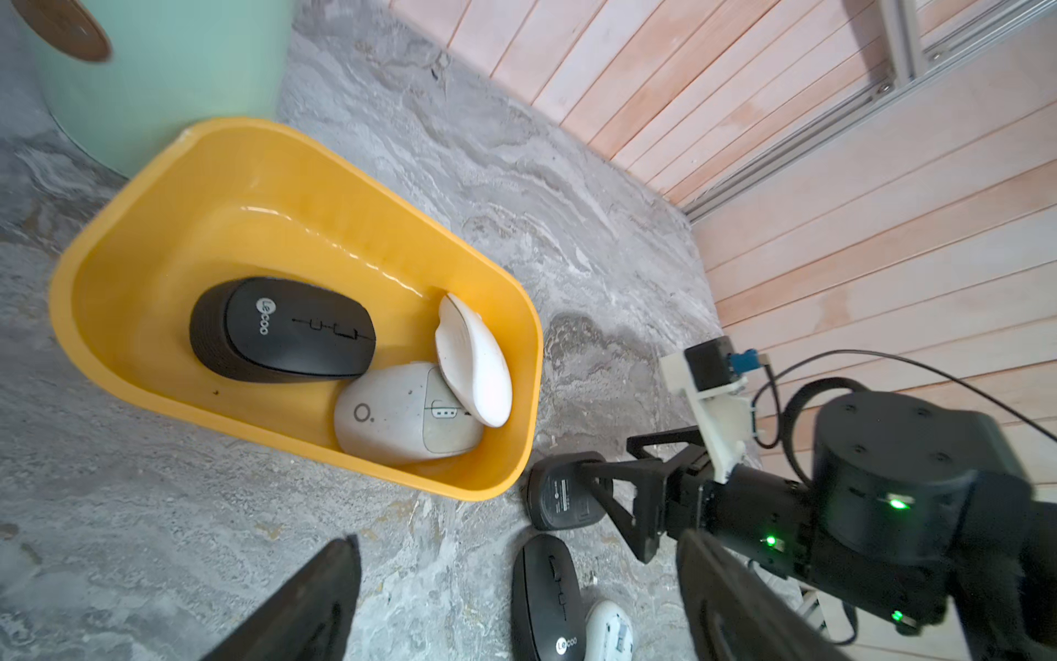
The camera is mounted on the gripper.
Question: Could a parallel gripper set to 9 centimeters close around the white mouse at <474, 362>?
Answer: yes

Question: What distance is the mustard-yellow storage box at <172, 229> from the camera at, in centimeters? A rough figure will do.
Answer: 20 centimeters.

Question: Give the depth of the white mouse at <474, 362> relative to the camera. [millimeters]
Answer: Roughly 251 millimeters from the viewpoint.

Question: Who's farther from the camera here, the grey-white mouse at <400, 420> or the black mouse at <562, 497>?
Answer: That would be the black mouse.

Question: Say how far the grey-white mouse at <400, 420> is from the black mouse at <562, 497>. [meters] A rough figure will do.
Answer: Best guess: 0.15 meters.

